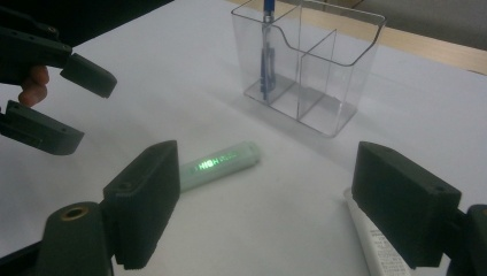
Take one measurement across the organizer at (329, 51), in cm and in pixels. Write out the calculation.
Physical span ≈ 13.3 cm
Opposite edges: (236, 37), (365, 79)
Span in pixels = sqrt((365 - 236)^2 + (79 - 37)^2) = 136 px
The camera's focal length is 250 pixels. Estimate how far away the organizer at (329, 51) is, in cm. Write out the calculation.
Depth = focal length * physical span / span in pixels = 250 * 13.3 / 136 = 24.4 cm
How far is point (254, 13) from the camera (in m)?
0.262
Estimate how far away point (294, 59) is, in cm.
22.1
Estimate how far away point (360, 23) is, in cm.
22.1
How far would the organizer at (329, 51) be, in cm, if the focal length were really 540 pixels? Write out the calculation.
Depth = focal length * physical span / span in pixels = 540 * 13.3 / 136 = 52.8 cm
